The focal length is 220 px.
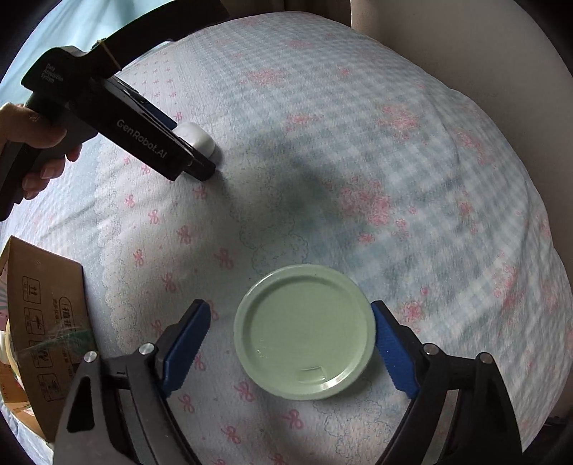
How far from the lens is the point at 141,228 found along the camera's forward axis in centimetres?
15.8

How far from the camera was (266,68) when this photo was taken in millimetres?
206

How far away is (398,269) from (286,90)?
0.200 meters

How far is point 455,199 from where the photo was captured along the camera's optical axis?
0.452 feet

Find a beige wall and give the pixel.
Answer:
(501, 43)

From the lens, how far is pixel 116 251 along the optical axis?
0.155 metres

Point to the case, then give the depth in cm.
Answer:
[197, 137], 16.1 cm

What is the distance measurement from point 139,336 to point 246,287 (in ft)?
0.333

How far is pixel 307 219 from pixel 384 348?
0.096m

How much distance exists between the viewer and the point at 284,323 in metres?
0.098

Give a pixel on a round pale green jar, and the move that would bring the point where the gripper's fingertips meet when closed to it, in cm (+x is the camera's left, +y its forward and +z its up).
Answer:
(304,332), offset (-0.7, -3.3, -0.4)

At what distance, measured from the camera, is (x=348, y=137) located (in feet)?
0.536

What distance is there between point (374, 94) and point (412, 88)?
0.064 metres

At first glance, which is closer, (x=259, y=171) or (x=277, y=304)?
(x=277, y=304)

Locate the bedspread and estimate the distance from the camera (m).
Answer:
[358, 161], 0.156 m

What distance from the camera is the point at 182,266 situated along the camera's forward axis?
147mm

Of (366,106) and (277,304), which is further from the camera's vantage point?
(366,106)

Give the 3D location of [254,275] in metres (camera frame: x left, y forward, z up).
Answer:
(0.021, 0.141, -0.020)

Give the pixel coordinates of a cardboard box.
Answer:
(47, 322)

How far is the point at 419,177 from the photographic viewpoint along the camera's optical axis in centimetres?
14.7

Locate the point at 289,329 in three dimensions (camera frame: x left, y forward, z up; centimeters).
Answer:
(-0.1, 9.7, -4.0)

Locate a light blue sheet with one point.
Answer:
[72,32]
